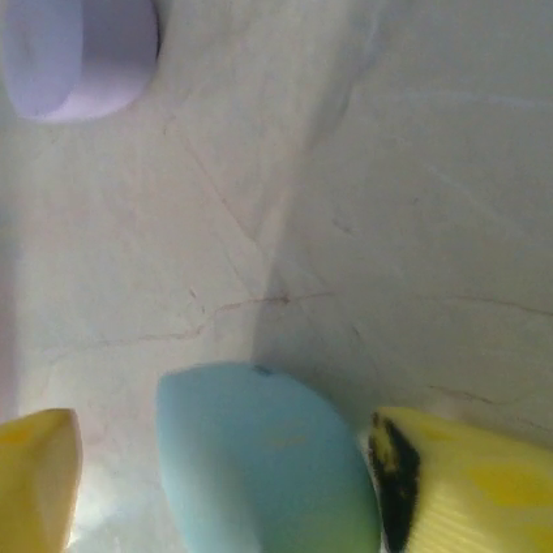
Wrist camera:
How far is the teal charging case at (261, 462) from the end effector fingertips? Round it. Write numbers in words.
one centimetre
